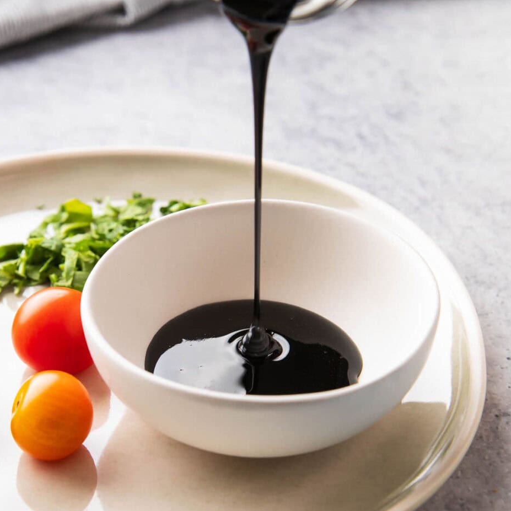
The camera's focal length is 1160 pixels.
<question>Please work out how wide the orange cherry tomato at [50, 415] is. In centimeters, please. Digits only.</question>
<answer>2.4</answer>
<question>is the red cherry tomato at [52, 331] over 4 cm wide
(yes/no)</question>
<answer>No</answer>
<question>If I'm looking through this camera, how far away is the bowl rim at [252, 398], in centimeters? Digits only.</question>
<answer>31.5</answer>
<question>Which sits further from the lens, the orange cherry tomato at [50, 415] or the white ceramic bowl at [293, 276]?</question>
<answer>white ceramic bowl</answer>
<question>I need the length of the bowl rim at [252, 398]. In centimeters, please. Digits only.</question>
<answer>10.3</answer>
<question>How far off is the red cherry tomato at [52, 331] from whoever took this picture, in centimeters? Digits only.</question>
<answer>38.2</answer>
